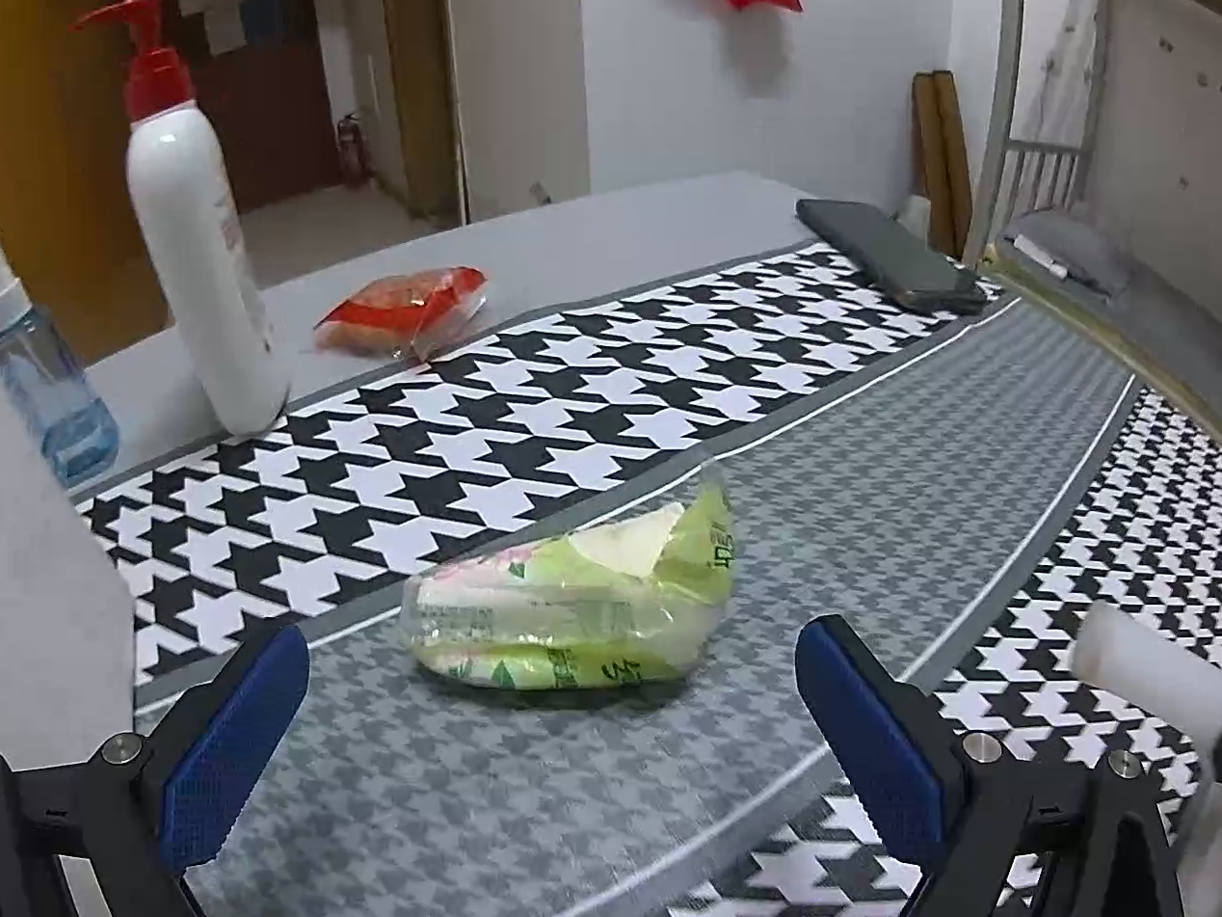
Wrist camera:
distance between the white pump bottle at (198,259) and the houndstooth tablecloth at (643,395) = 19 centimetres
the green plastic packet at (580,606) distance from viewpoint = 14 centimetres
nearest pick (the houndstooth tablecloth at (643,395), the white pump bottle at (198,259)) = The white pump bottle
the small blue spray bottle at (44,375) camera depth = 20 centimetres
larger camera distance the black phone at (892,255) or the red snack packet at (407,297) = The black phone
